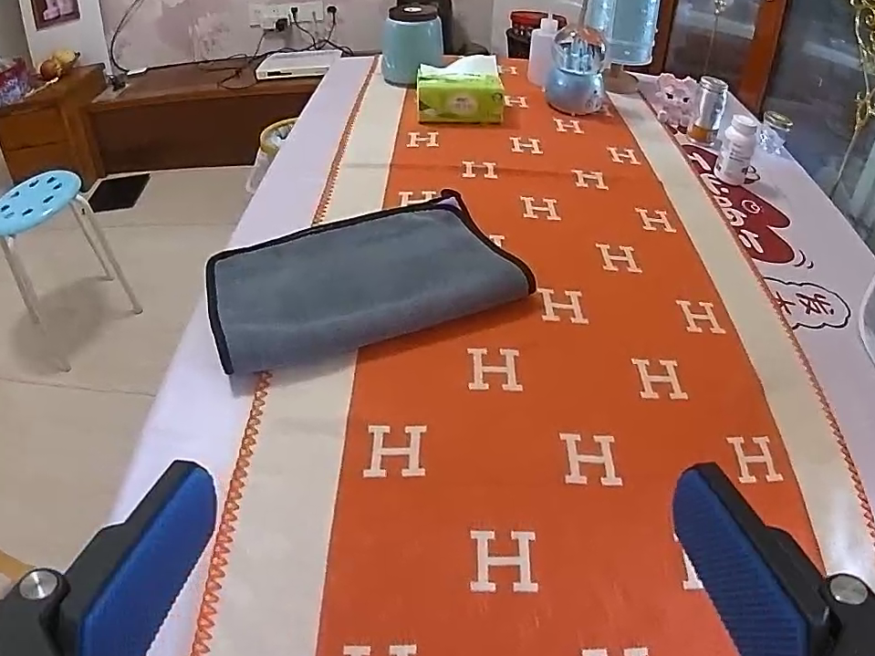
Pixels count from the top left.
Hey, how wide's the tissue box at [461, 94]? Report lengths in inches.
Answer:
Roughly 5.3 inches.
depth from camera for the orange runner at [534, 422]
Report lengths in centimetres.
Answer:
Roughly 44.0 centimetres.
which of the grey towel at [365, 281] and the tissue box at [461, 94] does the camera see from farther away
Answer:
The tissue box.
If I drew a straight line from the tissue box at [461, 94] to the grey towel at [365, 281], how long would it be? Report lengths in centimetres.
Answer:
Roughly 42.1 centimetres.
